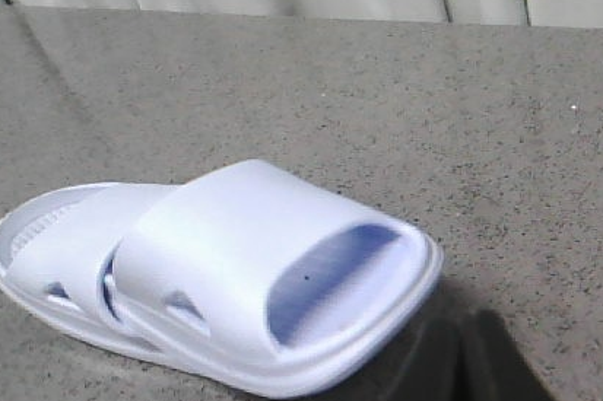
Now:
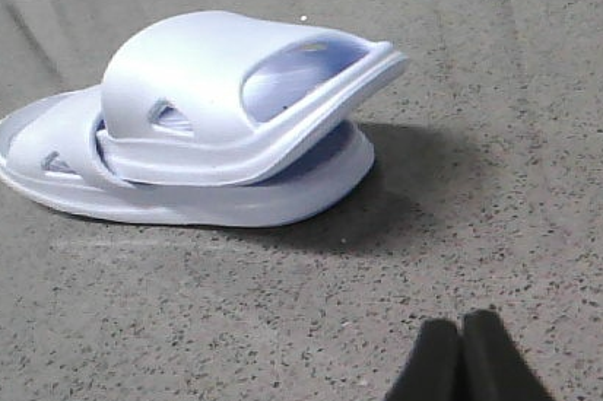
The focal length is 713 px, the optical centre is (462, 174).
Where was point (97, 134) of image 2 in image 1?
[104, 280]
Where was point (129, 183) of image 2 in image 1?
[136, 336]
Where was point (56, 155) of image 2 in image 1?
[60, 286]
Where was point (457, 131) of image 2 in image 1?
[481, 289]
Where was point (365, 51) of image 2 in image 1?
[401, 235]
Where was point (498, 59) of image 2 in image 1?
[527, 191]
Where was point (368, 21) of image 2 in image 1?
[391, 111]
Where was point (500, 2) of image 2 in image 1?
[530, 109]
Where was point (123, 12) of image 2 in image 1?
[135, 50]
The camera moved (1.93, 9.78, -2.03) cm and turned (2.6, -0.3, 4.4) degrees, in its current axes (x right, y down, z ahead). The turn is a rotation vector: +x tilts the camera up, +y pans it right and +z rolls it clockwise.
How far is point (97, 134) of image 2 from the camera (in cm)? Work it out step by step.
Match in image 1: (104, 280)
Lens distortion: small
Without the rotation = (104, 280) rotated by (-2.6, 0.3, -4.4) degrees = (116, 340)
Parallax in y = 340 − 134 = 206 px
Pixels from centre = 340 − 174 = 166 px
Depth = (focal length × move down − pixels from centre × move ahead) ÷ parallax = (713 × 9.78 − 166 × (-2.03)) ÷ 206 = (6973.14 − (-336.98)) ÷ 206 = 7310.12 ÷ 206 = 35.5 cm
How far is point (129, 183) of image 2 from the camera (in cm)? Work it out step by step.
Match in image 1: (136, 336)
Lens distortion: small
Without the rotation = (136, 336) rotated by (-2.6, 0.3, -4.4) degrees = (151, 395)
Parallax in y = 395 − 183 = 212 px
Pixels from centre = 395 − 174 = 221 px
Depth = (focal length × move down − pixels from centre × move ahead) ÷ parallax = (713 × 9.78 − 221 × (-2.03)) ÷ 212 = (6973.14 − (-448.63)) ÷ 212 = 7421.77 ÷ 212 = 35.0 cm
